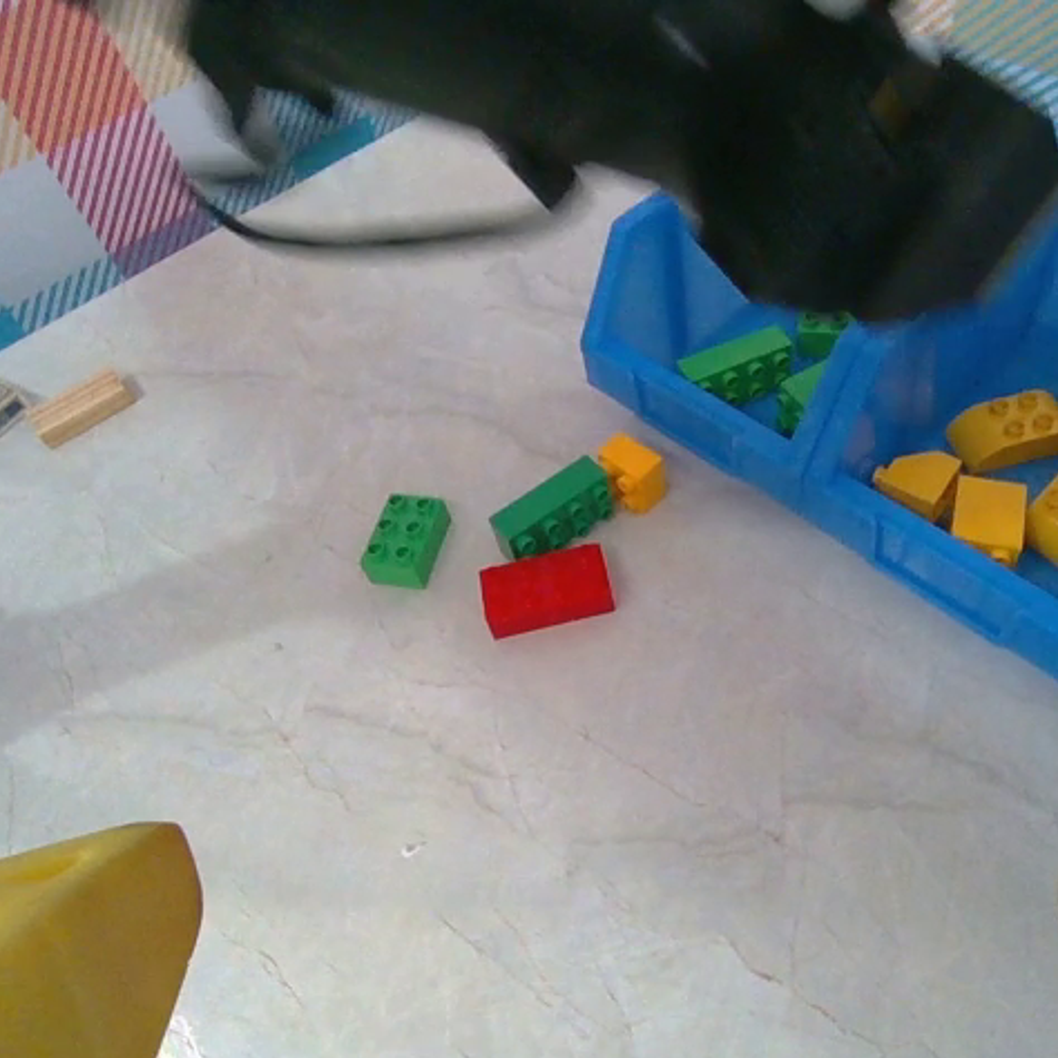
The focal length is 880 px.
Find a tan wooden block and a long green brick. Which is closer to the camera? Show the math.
Tan wooden block: pixel (83, 405), depth ≈ 56.6 cm
Long green brick: pixel (556, 507), depth ≈ 44.9 cm
Comparison: 44.9 < 56.6
Closer to the camera: long green brick
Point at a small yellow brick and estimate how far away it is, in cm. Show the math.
Position in the image: (630, 469)
Opposite edges: (619, 433), (650, 507)
Size in pixels = √((650 - 619)² + (507 - 433)²) = 80 px
Physical size ≈ 4.3 cm
Distance = focal length · physical size / size in pixels = 880 · 4.3 / 80 = 47.3 cm
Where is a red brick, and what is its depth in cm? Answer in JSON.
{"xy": [545, 590], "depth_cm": 43.5}
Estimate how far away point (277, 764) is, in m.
0.417
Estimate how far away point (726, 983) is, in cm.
34.1
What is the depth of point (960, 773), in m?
0.378
